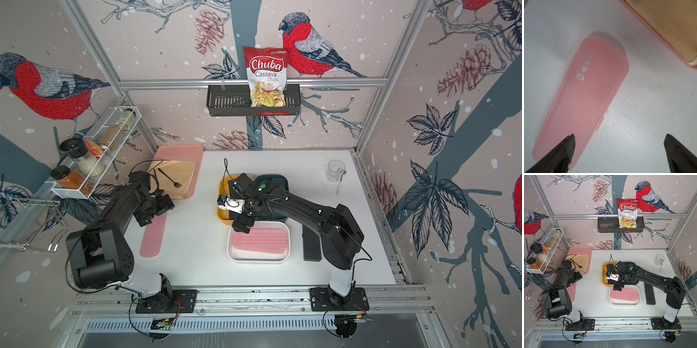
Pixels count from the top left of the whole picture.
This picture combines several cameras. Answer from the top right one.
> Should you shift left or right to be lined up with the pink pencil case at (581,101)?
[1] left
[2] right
1
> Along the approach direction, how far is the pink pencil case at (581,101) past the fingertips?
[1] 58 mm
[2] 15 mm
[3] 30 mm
1
